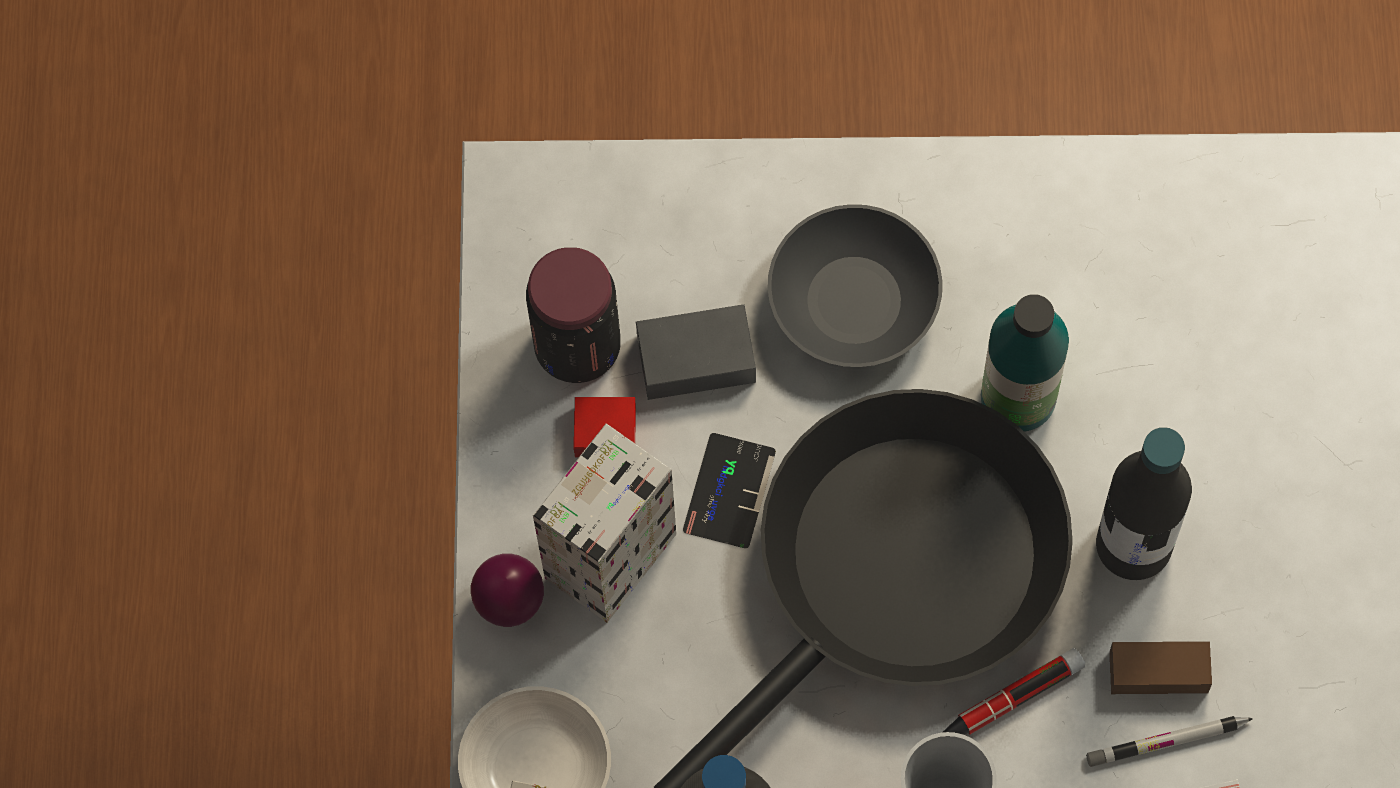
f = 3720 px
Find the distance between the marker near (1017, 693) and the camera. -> 2.85 metres
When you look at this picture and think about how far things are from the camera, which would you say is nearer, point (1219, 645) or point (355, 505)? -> point (1219, 645)
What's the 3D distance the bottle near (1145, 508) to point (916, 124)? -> 1.29 metres
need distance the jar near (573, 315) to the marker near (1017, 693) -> 0.45 metres
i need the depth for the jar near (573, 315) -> 2.84 metres
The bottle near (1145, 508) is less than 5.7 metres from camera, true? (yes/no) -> yes
